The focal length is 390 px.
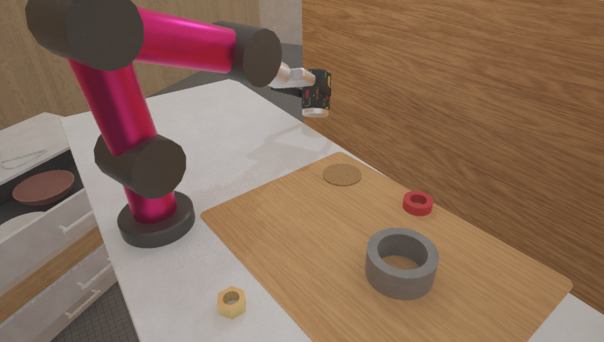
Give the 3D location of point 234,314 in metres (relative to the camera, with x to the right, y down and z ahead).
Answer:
(-0.096, 0.204, 0.557)

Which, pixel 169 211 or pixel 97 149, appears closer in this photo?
pixel 97 149

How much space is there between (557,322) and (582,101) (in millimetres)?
456

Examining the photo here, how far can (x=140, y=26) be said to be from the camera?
52.5cm

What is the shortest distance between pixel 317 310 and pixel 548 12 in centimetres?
71.9

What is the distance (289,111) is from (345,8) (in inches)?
65.30

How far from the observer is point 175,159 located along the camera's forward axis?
25.42 inches

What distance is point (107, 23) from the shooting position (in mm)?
491

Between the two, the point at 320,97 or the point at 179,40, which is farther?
the point at 320,97

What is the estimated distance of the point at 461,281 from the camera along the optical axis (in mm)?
609

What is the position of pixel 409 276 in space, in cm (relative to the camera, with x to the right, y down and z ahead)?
(15.3, 15.0, 55.6)

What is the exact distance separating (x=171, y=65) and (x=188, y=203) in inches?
10.06

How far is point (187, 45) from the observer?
59.4cm

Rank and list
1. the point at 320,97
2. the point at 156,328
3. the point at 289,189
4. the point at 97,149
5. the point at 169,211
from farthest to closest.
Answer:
the point at 320,97 → the point at 289,189 → the point at 169,211 → the point at 97,149 → the point at 156,328

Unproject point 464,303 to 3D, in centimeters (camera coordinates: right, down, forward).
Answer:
(23.7, 19.5, 57.3)

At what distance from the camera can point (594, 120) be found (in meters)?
0.762

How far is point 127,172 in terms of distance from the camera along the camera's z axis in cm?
59.4

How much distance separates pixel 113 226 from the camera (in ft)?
2.404

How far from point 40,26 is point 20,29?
2.230 metres

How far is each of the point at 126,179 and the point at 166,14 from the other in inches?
10.08

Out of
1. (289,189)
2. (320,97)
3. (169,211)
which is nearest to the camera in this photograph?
(169,211)

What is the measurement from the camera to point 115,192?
32.54 inches
